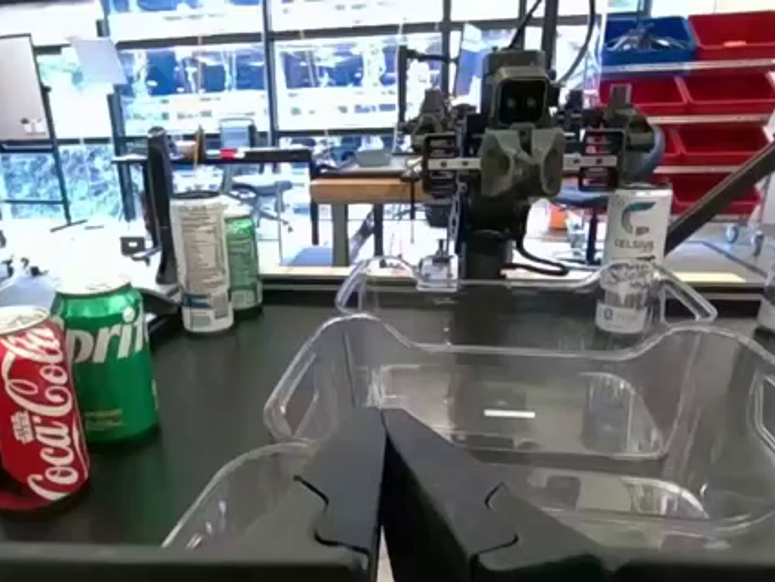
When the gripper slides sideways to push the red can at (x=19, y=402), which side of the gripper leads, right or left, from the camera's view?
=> left
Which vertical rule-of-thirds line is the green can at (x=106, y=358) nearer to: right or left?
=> left
